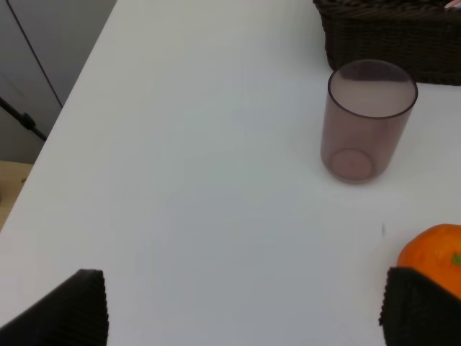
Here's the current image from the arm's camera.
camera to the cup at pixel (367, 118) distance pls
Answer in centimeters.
33.7 cm
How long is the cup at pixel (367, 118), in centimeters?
11.2 cm
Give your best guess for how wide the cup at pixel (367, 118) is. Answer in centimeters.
6.9 cm
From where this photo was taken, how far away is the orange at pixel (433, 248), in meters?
0.322 m
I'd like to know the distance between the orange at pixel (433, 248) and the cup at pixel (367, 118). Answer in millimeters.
107 mm
